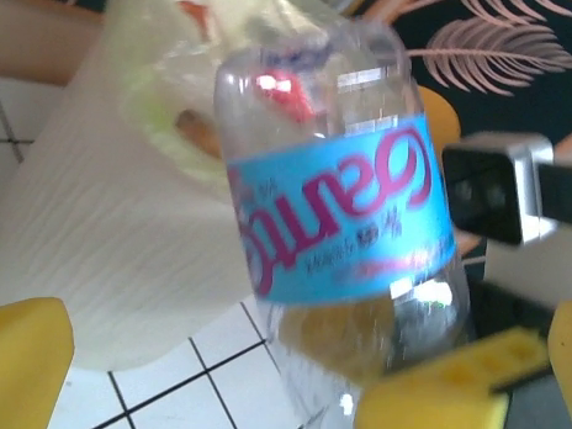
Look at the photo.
- TCP approach distance the blue-labelled bottle at [343, 217]: 51 mm
- axial distance tip to the pale bin at [96, 242]: 183 mm
- the blue-labelled bottle at [343, 217] left or right of hand: right
- the pale bin at [96, 242] lateral side relative to the gripper: left
